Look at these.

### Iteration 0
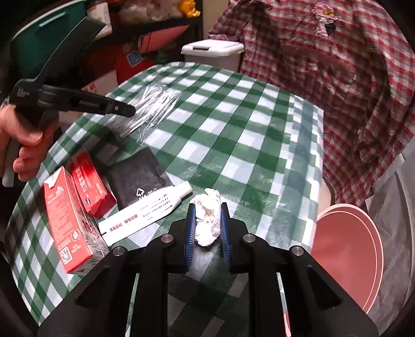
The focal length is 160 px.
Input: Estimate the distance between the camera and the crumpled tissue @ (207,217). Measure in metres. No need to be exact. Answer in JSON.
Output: {"estimate_m": 0.13}
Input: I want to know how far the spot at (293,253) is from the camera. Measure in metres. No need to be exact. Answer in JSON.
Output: {"estimate_m": 0.06}
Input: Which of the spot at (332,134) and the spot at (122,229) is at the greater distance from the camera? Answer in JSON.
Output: {"estimate": "spot at (332,134)"}
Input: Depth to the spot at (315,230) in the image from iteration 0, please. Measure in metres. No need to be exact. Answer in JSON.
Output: {"estimate_m": 0.15}
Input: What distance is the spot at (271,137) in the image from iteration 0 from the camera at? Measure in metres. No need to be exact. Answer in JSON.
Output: {"estimate_m": 0.22}

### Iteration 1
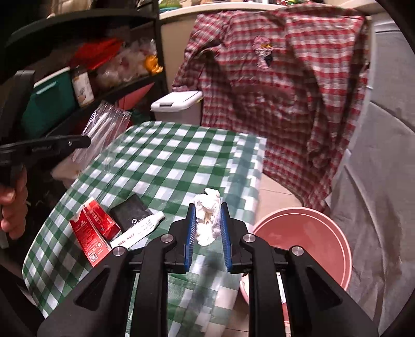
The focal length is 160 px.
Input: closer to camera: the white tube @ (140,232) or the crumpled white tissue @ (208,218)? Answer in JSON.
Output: {"estimate": "crumpled white tissue"}
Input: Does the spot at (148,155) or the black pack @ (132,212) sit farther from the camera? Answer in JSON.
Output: {"estimate": "spot at (148,155)"}
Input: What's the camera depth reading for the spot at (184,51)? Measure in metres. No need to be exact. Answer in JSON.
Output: {"estimate_m": 0.61}
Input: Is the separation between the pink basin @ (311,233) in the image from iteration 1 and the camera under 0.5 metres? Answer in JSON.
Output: {"estimate": true}

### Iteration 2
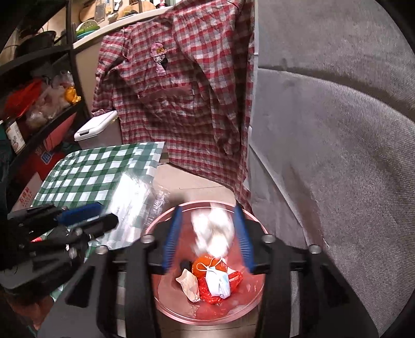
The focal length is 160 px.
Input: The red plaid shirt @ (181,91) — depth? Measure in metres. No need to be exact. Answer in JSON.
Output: {"estimate_m": 0.53}
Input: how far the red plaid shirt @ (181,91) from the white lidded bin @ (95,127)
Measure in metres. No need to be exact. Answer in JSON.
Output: {"estimate_m": 0.42}
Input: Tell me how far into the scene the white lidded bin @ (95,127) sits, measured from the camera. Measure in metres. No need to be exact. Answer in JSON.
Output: {"estimate_m": 0.57}
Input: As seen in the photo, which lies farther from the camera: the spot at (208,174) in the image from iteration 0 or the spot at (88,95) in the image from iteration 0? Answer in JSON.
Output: {"estimate": "spot at (208,174) in the image from iteration 0"}
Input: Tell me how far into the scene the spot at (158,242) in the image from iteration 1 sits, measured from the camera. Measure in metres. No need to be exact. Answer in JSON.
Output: {"estimate_m": 0.07}
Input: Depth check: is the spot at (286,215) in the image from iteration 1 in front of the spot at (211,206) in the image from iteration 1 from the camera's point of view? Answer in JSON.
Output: {"estimate": false}
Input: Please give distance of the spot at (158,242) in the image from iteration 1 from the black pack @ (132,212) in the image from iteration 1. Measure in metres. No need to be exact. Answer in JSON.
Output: {"estimate_m": 0.24}
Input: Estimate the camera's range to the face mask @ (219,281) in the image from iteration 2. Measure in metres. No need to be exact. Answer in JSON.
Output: {"estimate_m": 0.33}
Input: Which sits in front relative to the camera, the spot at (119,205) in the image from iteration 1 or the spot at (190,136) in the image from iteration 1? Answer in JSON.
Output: {"estimate": "spot at (119,205) in the image from iteration 1"}
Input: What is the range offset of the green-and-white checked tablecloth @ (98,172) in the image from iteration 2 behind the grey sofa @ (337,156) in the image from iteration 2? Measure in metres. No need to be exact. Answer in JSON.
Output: {"estimate_m": 0.27}
